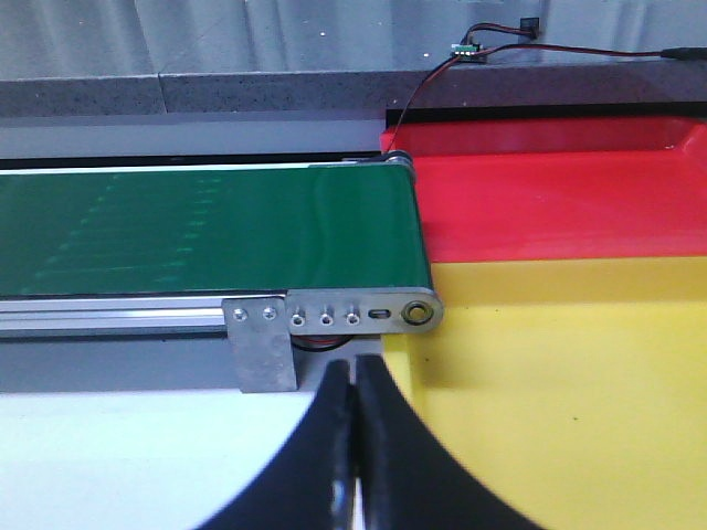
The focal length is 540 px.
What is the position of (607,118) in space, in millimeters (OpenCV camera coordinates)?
(257, -134, 548)

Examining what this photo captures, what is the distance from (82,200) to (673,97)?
1.723ft

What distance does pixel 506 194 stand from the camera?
49.7 centimetres

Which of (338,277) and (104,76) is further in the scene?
(104,76)

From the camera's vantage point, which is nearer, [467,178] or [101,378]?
[101,378]

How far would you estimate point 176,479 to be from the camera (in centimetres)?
27.2

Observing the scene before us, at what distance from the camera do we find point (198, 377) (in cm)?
32.9

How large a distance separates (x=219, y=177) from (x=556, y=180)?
1.028 feet

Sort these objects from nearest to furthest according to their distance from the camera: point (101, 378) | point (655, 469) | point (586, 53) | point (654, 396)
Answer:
point (655, 469), point (654, 396), point (101, 378), point (586, 53)

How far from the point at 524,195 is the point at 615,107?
15.7 centimetres

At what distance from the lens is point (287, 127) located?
56.7 centimetres

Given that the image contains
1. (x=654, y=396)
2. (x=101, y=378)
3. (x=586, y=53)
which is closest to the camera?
(x=654, y=396)

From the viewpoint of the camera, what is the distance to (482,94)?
1.734 ft

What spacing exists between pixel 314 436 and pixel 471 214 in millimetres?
406

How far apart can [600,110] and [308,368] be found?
1.363 feet

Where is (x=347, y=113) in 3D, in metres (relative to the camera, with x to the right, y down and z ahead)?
(-0.003, -0.141, 0.552)

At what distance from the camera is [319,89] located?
532 mm

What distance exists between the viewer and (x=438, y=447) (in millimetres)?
80

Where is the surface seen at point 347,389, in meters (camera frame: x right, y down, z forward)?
(0.000, 0.025, 0.099)

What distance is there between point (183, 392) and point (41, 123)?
15.56 inches

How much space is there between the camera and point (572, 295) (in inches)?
14.37

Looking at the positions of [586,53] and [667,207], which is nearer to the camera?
[667,207]

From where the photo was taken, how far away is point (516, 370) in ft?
1.049
